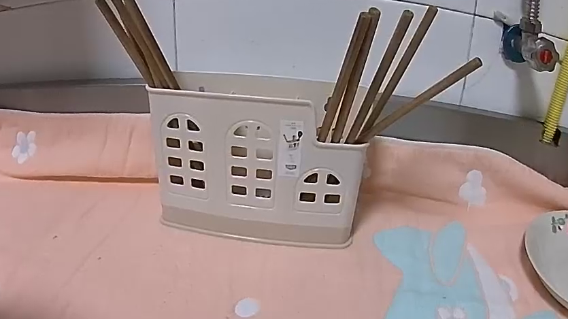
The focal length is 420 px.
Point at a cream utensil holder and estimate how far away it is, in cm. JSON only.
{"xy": [241, 159], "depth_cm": 35.5}
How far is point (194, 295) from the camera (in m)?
0.335
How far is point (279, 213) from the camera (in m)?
0.378
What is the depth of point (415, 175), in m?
0.433
